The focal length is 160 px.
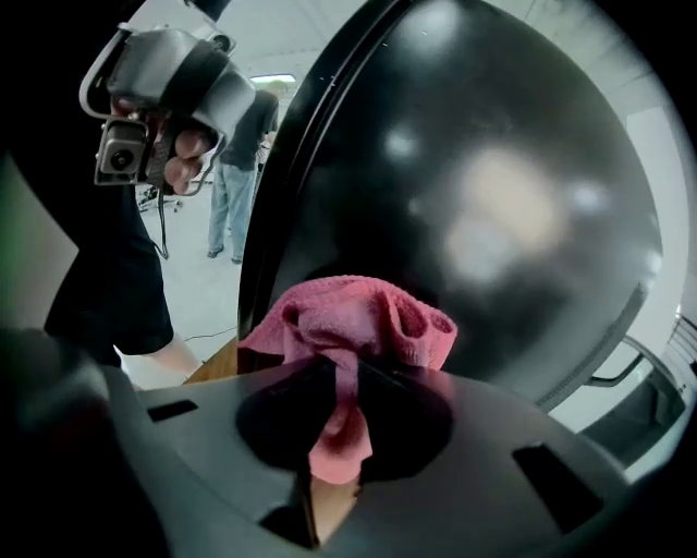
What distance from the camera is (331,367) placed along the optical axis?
99 mm

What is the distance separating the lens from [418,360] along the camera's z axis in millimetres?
93

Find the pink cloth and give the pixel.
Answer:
(354, 322)

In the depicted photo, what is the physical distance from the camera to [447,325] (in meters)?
0.109

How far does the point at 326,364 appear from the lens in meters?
0.096

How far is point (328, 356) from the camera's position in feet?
0.329
